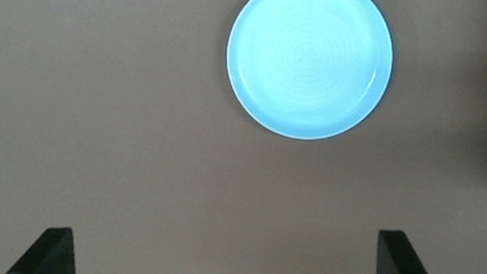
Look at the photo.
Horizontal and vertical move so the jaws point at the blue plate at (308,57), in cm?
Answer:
6.8 to the right / 3.2 up
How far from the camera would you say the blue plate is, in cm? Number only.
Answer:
59.4
